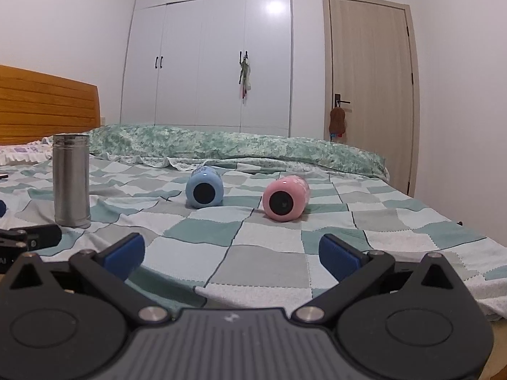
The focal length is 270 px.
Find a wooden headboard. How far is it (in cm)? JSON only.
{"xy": [21, 101], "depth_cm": 128.8}
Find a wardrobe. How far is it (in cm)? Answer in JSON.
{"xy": [200, 17], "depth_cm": 232.1}
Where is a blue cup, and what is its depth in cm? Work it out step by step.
Pixel: (205, 189)
Endpoints: (185, 189), (222, 183)
Size in pixels = √((222 − 185)² + (189 − 183)²) = 37 px
True size ≈ 7.9 cm
Distance = focal length × true size ÷ size in pixels = 270 × 7.9 ÷ 37 = 57.6 cm
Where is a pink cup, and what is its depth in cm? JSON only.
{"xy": [285, 198], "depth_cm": 47.9}
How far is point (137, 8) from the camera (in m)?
2.452
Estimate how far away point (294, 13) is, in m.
2.138
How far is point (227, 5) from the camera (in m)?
2.254
